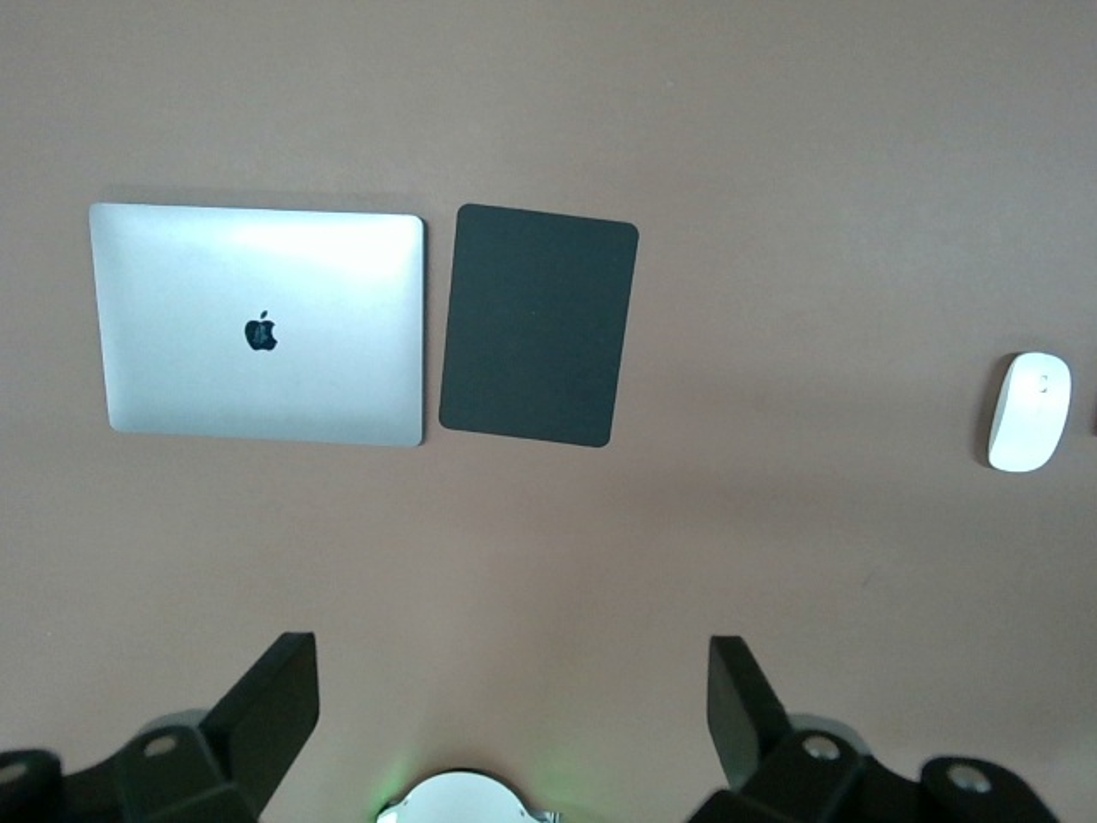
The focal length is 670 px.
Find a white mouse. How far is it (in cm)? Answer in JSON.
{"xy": [1034, 402], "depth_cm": 59.5}
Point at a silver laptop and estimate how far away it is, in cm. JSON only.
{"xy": [252, 321], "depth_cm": 60.7}
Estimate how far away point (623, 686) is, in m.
0.69
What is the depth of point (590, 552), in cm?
65.7
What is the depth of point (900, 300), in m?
0.61
